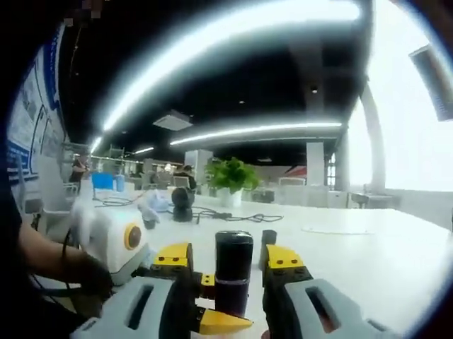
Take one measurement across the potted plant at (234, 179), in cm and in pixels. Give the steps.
Actual span ≈ 25.0 cm
Endpoints: (217, 188), (253, 170)
Span in the image = √((253 - 217)² + (188 - 170)²) = 40 px
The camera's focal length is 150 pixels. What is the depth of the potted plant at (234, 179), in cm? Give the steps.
Depth = focal length · actual span / span in the image = 150 · 25.0 / 40 = 93.8 cm
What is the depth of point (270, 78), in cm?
217.5
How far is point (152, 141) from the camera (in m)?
4.986
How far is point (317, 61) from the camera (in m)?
1.525
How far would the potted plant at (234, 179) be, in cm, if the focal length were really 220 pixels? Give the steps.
Depth = focal length · actual span / span in the image = 220 · 25.0 / 40 = 137.5 cm
